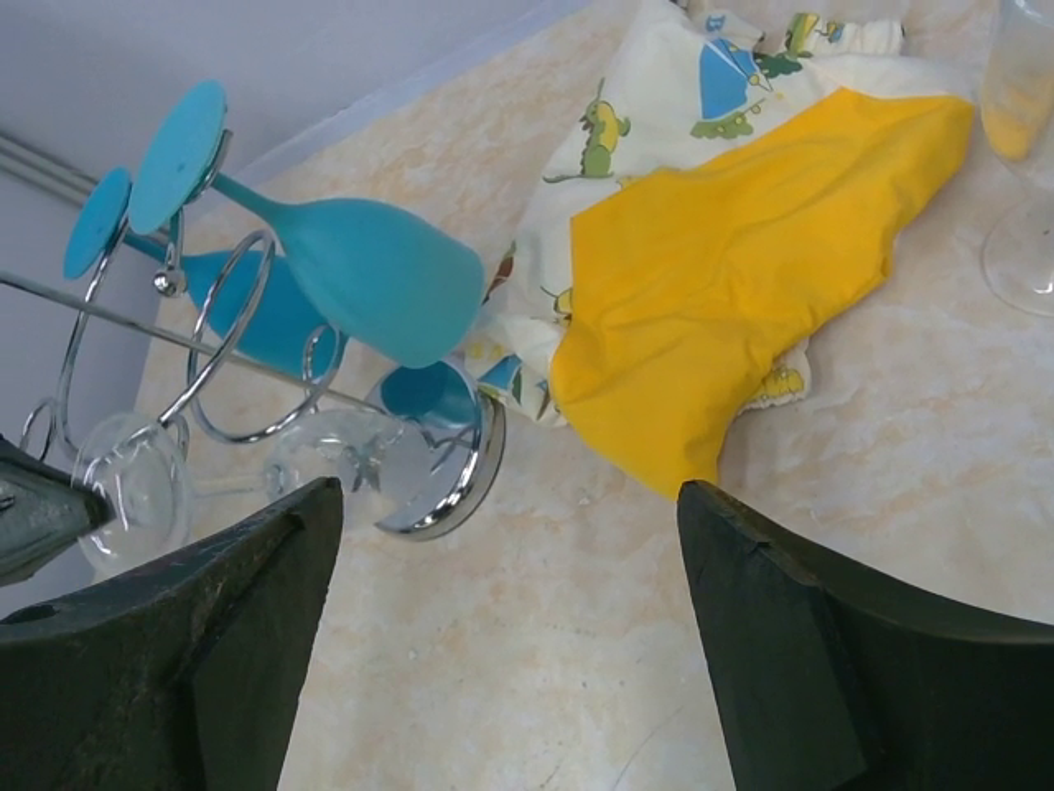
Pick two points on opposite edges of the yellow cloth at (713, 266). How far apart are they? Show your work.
True size ≈ 24.5 cm
Opposite edges: (578, 428), (858, 94)
Apparent size = √((858 − 578)² + (428 − 94)²) = 436 px
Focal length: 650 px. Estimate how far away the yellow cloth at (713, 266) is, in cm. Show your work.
Distance from the camera = focal length × true size ÷ apparent size = 650 × 24.5 ÷ 436 = 36.5 cm
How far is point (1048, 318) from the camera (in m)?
0.306
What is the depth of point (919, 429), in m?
0.322
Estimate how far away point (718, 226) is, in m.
0.381
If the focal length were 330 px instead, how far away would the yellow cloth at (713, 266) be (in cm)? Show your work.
Distance from the camera = focal length × true size ÷ apparent size = 330 × 24.5 ÷ 436 = 18.5 cm
